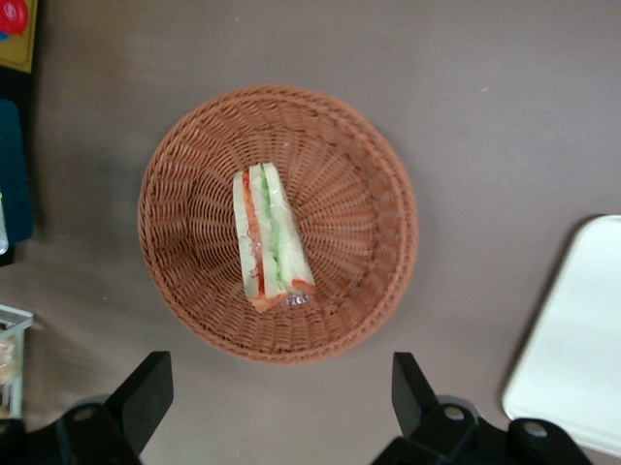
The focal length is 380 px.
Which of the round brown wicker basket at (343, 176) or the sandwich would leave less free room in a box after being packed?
the round brown wicker basket
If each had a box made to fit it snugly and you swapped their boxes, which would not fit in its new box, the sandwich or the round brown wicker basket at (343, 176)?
the round brown wicker basket
